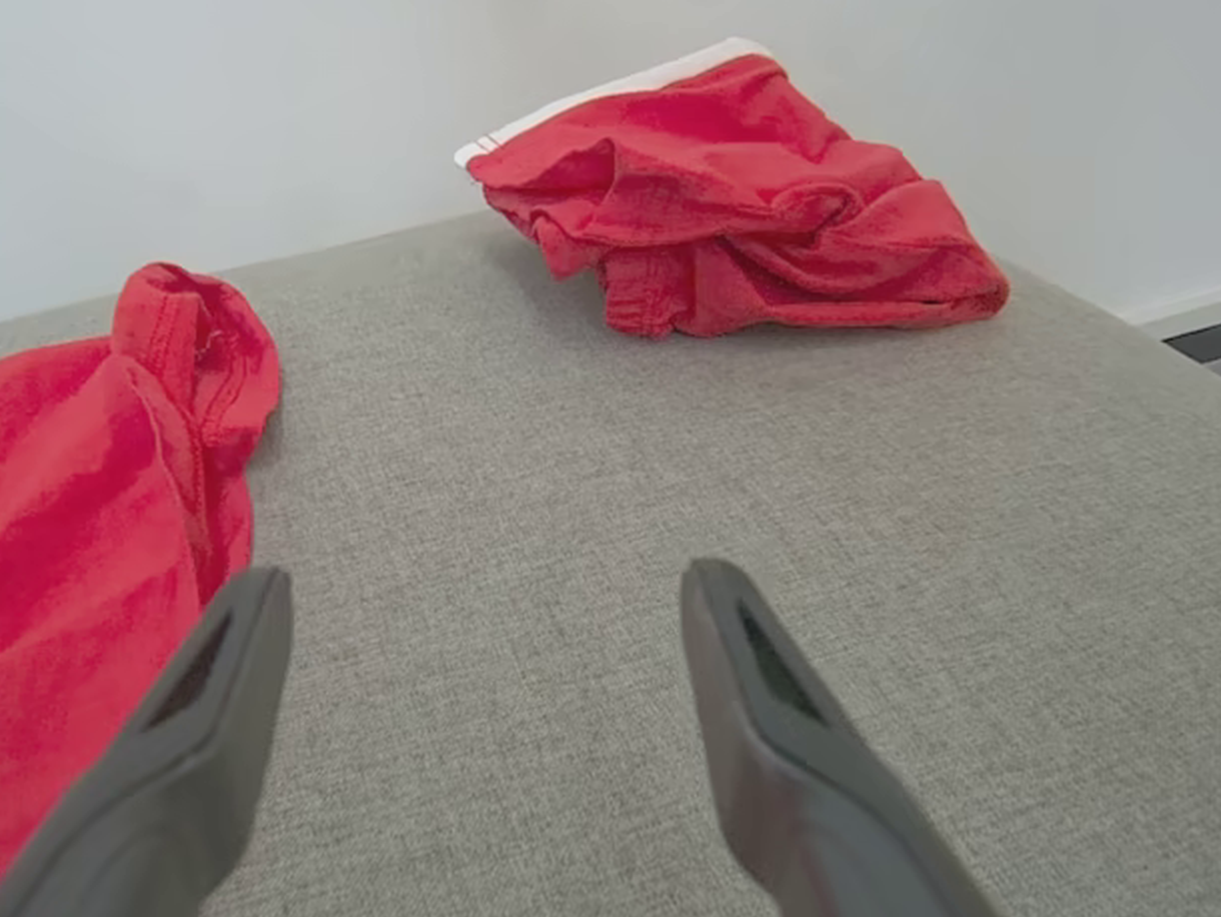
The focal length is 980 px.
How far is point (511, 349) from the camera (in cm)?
33.4
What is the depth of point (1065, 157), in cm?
72.1
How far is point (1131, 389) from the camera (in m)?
0.30
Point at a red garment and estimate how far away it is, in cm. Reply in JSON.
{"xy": [683, 179], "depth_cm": 28.1}
